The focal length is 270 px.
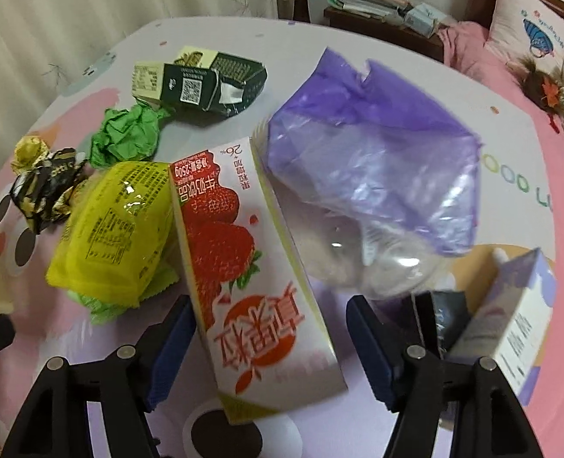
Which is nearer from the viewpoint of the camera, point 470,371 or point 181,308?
point 470,371

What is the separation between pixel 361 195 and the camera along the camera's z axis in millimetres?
114

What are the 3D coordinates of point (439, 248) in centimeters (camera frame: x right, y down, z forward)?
(7.0, 0.9, 10.4)

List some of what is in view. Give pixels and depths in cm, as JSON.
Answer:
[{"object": "strawberry milk carton", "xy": [254, 275], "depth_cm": 10.5}, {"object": "purple plastic bag", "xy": [375, 145], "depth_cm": 11.2}]

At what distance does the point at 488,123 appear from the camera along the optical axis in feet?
0.672

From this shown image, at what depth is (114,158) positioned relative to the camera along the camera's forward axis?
0.163 meters

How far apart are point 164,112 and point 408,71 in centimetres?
25.9

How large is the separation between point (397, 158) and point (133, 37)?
20.23 inches

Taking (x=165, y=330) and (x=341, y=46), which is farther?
(x=341, y=46)

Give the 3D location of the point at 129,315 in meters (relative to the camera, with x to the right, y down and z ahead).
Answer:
(-0.096, 0.055, 0.144)

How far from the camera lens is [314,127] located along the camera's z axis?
11.9cm

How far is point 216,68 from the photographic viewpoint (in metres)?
0.193

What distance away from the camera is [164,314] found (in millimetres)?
144

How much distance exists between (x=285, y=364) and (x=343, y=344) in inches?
2.20

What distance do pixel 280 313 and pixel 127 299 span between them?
0.273ft

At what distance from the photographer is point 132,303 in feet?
0.402

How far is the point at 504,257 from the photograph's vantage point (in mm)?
142
